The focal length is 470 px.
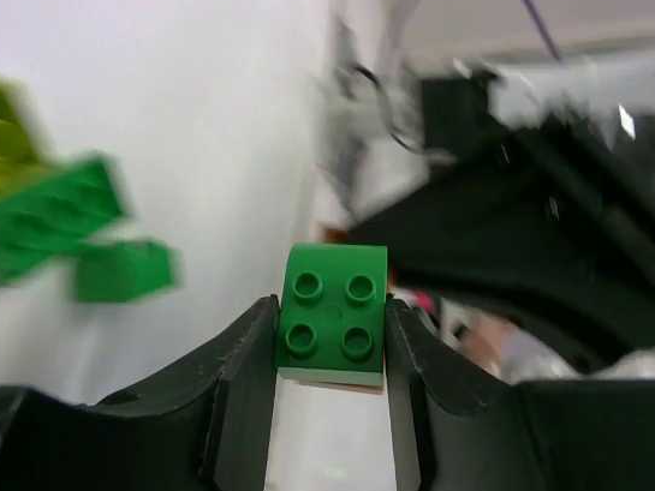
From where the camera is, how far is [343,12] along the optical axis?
1.885 ft

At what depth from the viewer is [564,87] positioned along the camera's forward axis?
431 millimetres

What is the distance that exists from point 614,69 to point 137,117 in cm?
41.7

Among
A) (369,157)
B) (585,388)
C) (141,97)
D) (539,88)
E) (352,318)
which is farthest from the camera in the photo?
(369,157)

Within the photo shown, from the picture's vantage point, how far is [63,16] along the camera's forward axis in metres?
0.20

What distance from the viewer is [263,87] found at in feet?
1.24

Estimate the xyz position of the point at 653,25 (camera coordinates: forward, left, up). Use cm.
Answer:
(70.4, -50.7, 34.2)

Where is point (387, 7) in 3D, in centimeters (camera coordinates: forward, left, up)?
(75.7, -9.7, 38.5)

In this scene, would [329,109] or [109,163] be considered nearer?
[109,163]

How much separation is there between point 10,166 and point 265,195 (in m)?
0.22

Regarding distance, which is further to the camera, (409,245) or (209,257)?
(209,257)

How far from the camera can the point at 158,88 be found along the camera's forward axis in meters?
0.26

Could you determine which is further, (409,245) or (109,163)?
(109,163)

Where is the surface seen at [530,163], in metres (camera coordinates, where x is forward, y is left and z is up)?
(0.176, -0.078, 0.031)

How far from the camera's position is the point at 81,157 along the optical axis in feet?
0.67

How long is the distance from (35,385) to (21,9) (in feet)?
0.48

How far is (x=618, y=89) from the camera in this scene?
0.42m

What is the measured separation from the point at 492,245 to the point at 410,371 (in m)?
0.10

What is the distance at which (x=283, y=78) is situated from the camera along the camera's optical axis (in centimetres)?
41.1

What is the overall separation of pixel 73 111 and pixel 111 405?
17.9cm

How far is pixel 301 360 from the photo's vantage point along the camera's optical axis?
5.56 inches

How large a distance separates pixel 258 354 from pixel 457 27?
80.3 centimetres

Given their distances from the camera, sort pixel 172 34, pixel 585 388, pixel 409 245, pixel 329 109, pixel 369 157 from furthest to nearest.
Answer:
pixel 369 157
pixel 329 109
pixel 172 34
pixel 409 245
pixel 585 388
